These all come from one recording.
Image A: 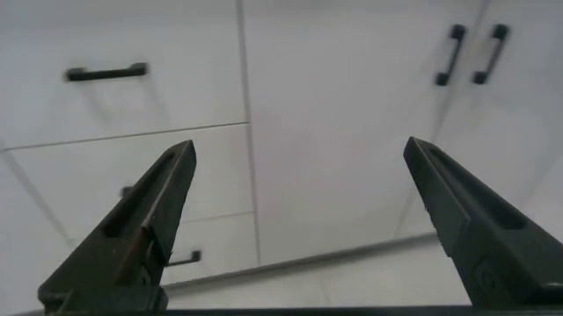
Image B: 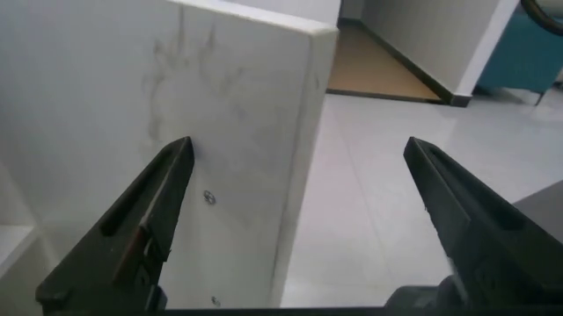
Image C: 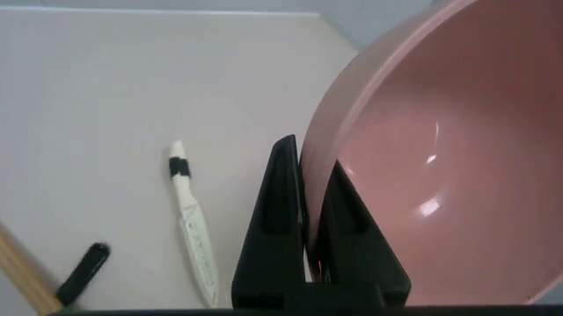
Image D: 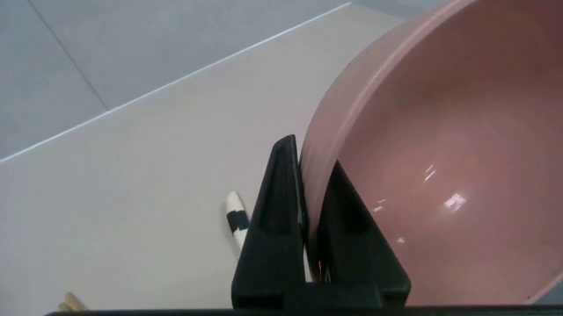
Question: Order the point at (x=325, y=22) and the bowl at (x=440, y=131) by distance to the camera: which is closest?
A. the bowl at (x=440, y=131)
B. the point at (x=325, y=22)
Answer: A

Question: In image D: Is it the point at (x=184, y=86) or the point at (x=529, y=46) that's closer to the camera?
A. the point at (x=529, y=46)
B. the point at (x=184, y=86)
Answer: A

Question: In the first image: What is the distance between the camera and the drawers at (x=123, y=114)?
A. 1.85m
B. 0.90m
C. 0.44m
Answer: C

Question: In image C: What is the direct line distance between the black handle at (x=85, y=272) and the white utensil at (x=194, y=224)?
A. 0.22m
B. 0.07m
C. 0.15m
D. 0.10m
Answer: D

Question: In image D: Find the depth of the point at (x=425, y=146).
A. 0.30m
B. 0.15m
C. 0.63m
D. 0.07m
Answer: B

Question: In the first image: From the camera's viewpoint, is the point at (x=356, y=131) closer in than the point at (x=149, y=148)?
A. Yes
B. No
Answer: B

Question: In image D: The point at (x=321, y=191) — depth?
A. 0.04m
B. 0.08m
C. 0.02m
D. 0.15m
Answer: B

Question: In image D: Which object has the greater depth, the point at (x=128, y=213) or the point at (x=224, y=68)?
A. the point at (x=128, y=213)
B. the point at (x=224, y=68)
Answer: B

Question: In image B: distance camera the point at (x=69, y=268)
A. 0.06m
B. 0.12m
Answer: A

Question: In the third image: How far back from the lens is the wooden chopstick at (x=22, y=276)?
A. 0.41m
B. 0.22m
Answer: B

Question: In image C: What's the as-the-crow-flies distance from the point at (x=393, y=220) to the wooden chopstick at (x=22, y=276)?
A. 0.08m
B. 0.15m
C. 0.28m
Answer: C

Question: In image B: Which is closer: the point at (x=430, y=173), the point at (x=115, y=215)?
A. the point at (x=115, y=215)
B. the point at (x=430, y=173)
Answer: A

